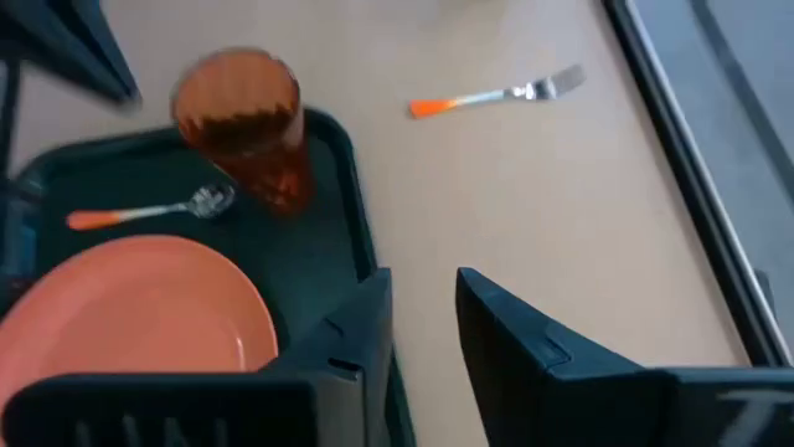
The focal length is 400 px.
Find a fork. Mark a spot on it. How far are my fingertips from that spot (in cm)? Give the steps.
Where the fingertips would meet: pixel (434, 293), depth: about 10.9 cm
Fork: pixel (498, 96), depth: about 48.0 cm
Ahead = object depth - fingertip depth = 48.0 - 10.9 = 37.1 cm
Right of the fingertips: about 11.2 cm
Down from the fingertips: about -17.2 cm
Straight-line distance = sqrt(ahead^2 + right^2 + down^2) = sqrt(37.1^2 + 11.2^2 + (-17.2)^2) = 42.4 cm
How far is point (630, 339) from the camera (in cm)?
39.6
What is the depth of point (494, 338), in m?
0.075
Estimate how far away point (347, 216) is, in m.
0.423
